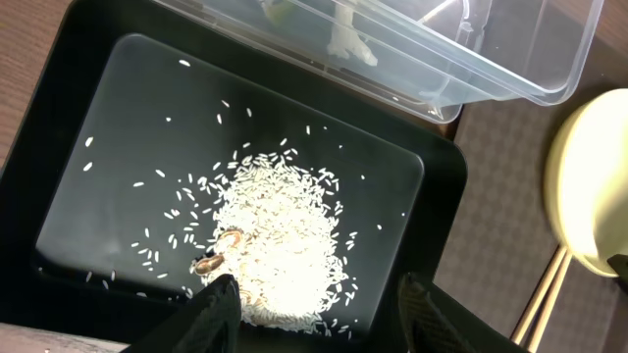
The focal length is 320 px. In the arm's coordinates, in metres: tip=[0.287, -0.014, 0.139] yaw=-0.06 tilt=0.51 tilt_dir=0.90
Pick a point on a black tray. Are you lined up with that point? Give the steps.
Black tray: at (51, 302)
Going straight down, the gripper lands at: (254, 215)
Gap right in the picture ≈ -0.120 m
Gap up in the picture ≈ -0.045 m
Picture right, in the arm's axes = (cos(yaw), sin(yaw)) = (cos(-0.06), sin(-0.06)) = (0.998, -0.060)
Picture up, in the arm's axes = (-sin(yaw), cos(yaw)) = (0.060, 0.998)
Move = gap right · picture right + gap up · picture up = -0.120 · (0.998, -0.060) + (-0.045) · (0.060, 0.998) = (-0.122, -0.038) m
New position = tip + move = (0.287, -0.014) + (-0.122, -0.038) = (0.165, -0.052) m
Length of the move = √((-0.122)² + (-0.038)²) = 0.128 m
Lined up (within 0.02 m)? 0.128 ≥ 0.02, so no
